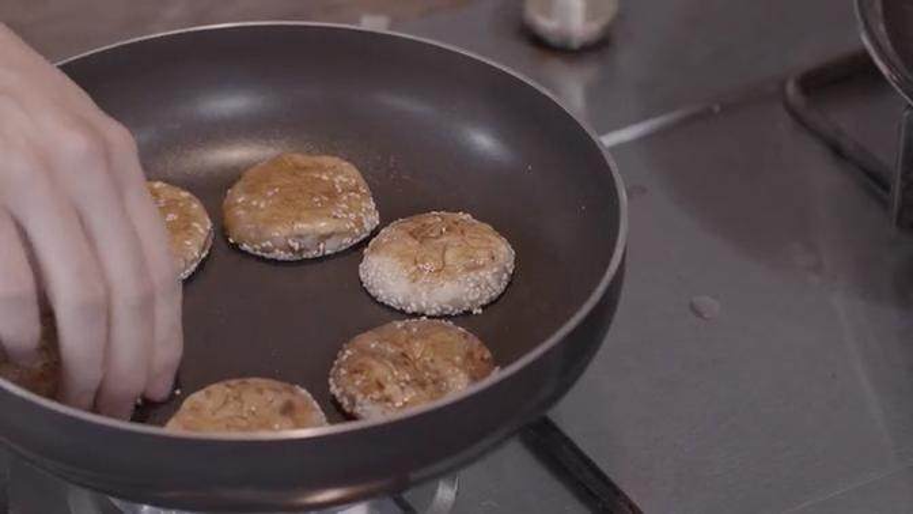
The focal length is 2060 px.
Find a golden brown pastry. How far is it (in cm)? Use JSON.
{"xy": [406, 366], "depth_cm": 82.6}
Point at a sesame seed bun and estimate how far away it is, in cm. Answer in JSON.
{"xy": [247, 408], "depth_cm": 79.3}
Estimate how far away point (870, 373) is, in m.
0.894
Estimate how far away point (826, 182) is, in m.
1.007
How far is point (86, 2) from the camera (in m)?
1.212
